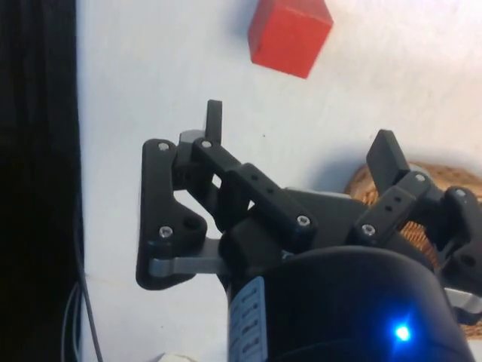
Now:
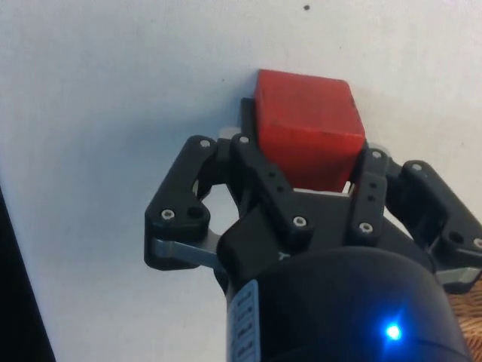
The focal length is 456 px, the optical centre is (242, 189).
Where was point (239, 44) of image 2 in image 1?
out of view
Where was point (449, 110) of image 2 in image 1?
[399, 25]
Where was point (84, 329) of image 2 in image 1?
[115, 202]
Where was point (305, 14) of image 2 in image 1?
out of view
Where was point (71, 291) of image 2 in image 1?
[113, 163]
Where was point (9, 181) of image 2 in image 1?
[88, 59]
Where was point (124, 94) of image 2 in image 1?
out of view
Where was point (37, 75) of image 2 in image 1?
out of view
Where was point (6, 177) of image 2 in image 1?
[87, 56]
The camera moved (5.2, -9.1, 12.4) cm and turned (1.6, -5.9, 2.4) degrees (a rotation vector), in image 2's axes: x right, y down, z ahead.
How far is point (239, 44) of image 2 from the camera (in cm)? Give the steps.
In image 1: out of view, so can't triangulate
Depth: about 23.2 cm
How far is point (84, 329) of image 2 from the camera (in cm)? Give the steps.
In image 1: (115, 202)
Lens distortion: small
Without the rotation = (115, 202) rotated by (-1.6, 5.9, -2.4) degrees = (165, 219)
Shift in y = 219 - 329 = -110 px
Pixels from centre = 219 - 189 = 30 px
Depth = (focal length * move down - pixels from centre * move ahead) / shift = (456 * (-9.1) - 30 * 12.4) / (-110) = (-4149.6 - 372) / (-110) = -4521.6 / (-110) = 41.1 cm
